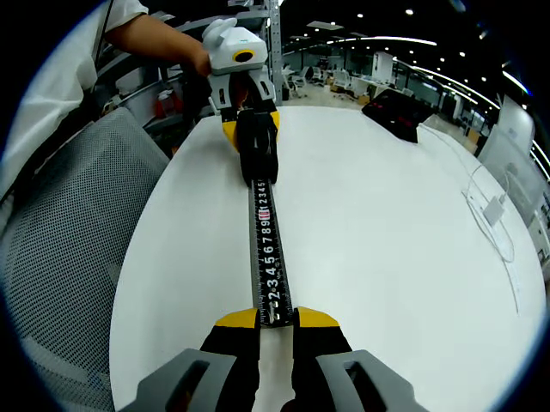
> How much farther into the scene does the case @ (x=257, y=142) lie than pixel (x=279, y=317)? Use cm.
around 7.9 centimetres
> Between pixel (x=371, y=263) and pixel (x=315, y=318), which is at greater depth?
pixel (x=371, y=263)
> is the camera less than 10 centimetres away from the blade @ (x=268, y=253)
no
> Could you estimate how far pixel (x=396, y=276) is from the camera? Use cm.
around 13.8 centimetres
> what depth is pixel (x=402, y=185) at
Use cm.
around 22.7 centimetres
> From where this photo was taken, how far away is pixel (x=182, y=309)? Use cm.
around 12.2 centimetres
> Range to pixel (x=307, y=306)? Use cm.
around 12.7 centimetres
> What's the distance between pixel (x=279, y=317) and the blade @ (x=268, y=253)? Use cm.
around 5.2 centimetres
